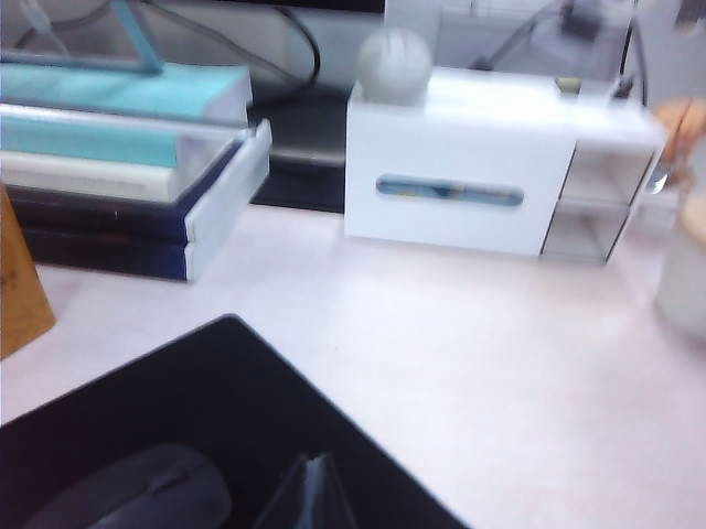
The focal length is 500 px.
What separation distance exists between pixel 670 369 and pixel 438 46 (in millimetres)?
363

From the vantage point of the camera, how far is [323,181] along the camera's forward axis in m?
0.54

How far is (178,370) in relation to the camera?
315 millimetres

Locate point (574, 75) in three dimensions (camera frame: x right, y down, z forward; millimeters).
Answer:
(214, -187, 502)

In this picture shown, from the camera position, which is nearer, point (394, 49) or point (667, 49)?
point (394, 49)

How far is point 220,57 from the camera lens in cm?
55.6

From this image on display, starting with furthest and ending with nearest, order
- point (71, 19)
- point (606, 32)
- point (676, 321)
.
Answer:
point (71, 19)
point (606, 32)
point (676, 321)

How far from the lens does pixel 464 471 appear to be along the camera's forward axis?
0.27 meters

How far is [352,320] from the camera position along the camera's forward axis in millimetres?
365

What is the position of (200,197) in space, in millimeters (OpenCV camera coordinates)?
(-127, -52, 402)

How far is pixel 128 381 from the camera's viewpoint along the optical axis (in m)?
0.31

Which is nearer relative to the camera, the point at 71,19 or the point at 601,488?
the point at 601,488

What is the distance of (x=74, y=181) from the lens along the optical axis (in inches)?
15.40

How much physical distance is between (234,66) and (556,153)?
0.36m

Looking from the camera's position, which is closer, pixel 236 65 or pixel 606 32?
pixel 606 32

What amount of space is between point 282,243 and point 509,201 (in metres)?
0.20

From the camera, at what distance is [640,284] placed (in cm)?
41.7

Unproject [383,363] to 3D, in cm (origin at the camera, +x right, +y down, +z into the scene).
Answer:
(1.6, 6.6, 33.1)

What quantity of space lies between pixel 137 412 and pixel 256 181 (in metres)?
0.28

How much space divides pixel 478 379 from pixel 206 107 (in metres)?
0.31

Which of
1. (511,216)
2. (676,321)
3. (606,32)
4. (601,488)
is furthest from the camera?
(606,32)

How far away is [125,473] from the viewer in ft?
0.75

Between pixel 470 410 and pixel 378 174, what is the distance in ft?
0.67
